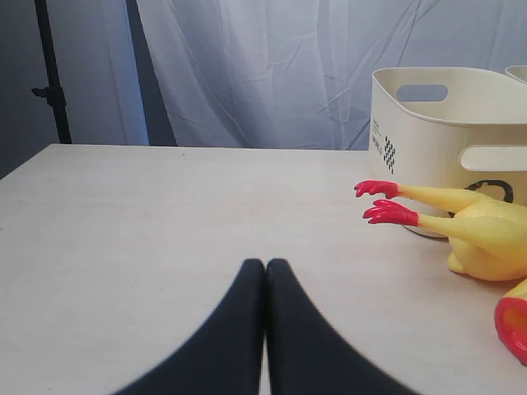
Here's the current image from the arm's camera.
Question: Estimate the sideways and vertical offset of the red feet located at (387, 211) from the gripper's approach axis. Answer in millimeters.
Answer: 107 right, 80 down

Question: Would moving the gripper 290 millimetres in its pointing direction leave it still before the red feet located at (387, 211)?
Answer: no

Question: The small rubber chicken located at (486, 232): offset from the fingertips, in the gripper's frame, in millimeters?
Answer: 192 right, 96 down, 215 forward

